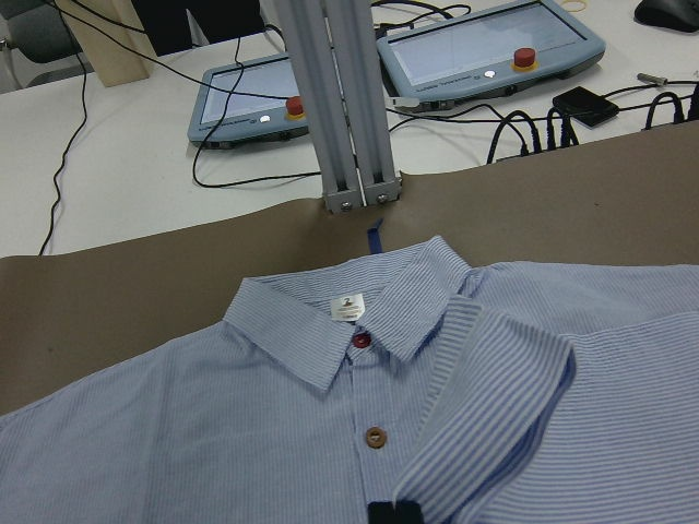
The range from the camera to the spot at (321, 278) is forty-one centimetres.
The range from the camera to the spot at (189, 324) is forty centimetres.
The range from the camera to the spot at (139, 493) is thirty-two centimetres.
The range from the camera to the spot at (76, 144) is eighty-six centimetres.
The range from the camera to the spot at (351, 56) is thirty-five centimetres.
